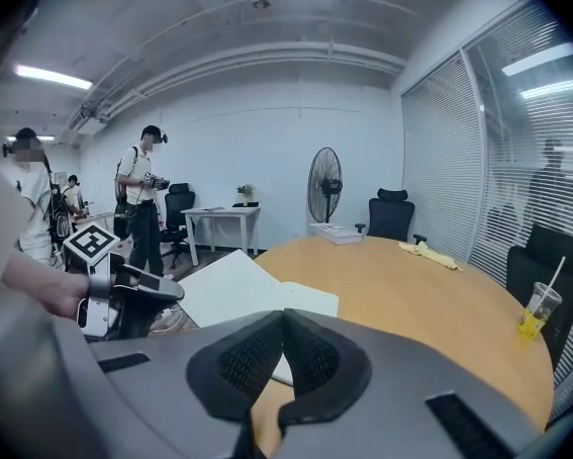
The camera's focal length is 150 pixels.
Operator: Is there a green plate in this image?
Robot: nope
Operator: Is a standing fan visible?
Robot: yep
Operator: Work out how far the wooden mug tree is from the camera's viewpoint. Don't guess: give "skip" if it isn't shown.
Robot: skip
